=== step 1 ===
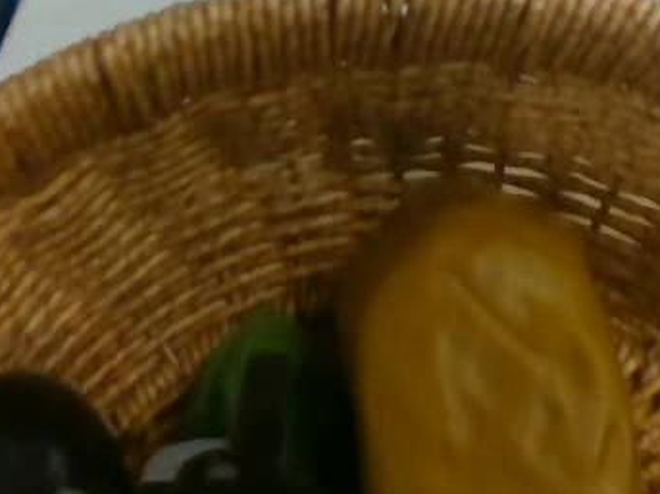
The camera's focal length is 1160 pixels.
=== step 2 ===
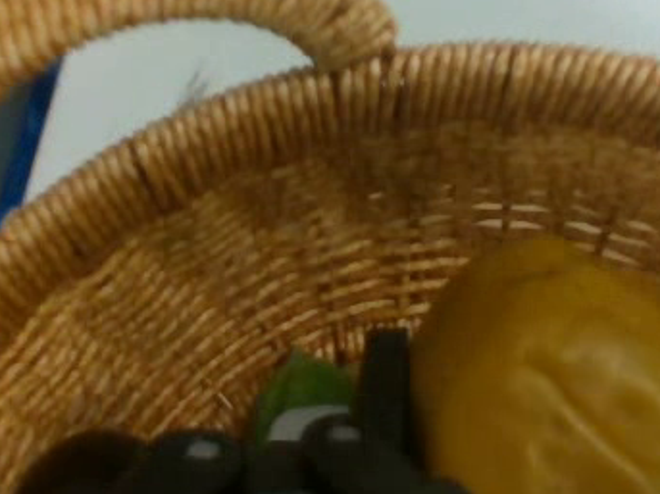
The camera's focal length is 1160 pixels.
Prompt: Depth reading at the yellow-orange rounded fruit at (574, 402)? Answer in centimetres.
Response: 15.8

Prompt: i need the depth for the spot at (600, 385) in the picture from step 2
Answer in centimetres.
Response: 15.8

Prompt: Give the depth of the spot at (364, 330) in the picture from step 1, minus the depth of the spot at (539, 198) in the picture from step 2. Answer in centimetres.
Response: -4.4

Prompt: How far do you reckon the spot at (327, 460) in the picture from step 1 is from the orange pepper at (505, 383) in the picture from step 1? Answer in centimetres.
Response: 3.9

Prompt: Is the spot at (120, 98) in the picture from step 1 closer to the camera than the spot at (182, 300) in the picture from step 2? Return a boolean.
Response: true

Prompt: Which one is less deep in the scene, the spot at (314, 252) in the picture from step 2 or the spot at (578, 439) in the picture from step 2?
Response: spot at (578, 439) in the picture from step 2

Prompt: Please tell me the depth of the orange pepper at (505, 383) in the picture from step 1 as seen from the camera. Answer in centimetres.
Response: 18.9

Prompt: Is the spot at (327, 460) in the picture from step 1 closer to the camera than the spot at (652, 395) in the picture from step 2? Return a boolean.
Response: false

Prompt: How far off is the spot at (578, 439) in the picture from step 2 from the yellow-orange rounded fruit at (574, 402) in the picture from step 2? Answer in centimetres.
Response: 0.6

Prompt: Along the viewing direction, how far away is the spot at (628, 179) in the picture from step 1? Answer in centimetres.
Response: 22.1

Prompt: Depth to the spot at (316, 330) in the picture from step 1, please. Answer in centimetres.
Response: 23.1

